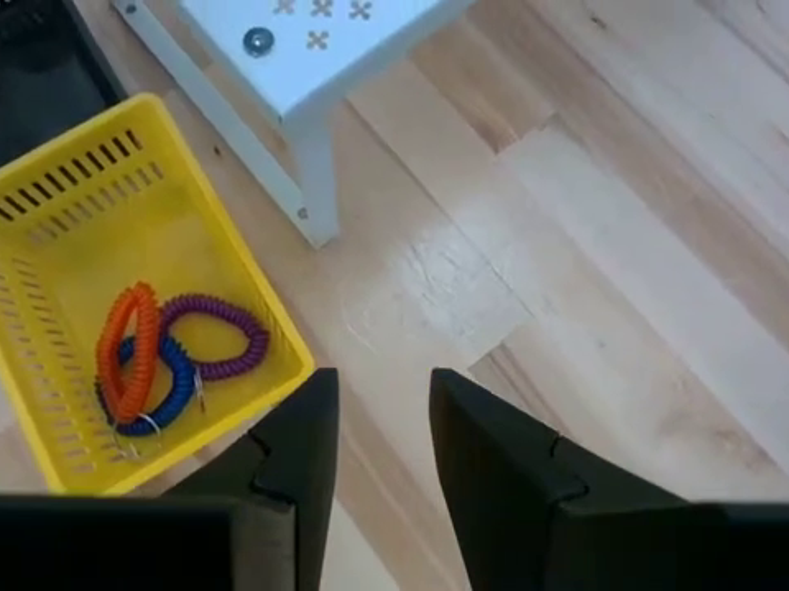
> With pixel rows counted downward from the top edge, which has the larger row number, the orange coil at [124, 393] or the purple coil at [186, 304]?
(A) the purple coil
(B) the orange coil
B
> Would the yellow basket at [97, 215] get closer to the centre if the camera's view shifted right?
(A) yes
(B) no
B
